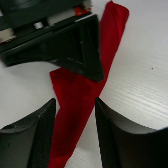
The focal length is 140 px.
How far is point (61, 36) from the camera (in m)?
0.131
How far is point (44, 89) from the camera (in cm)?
22.1
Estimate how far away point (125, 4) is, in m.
0.229
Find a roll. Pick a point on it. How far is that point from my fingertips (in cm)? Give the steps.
Where the fingertips would meet: at (74, 100), depth ~ 14.9 cm
Roll: at (77, 104), depth ~ 18.8 cm
Ahead = object depth - fingertip depth = 18.8 - 14.9 = 3.9 cm
Right of the fingertips ~ 0.4 cm
Down from the fingertips ~ 1.0 cm
Straight-line distance = sqrt(ahead**2 + right**2 + down**2) = sqrt(3.9**2 + 0.4**2 + 1.0**2) = 4.0 cm
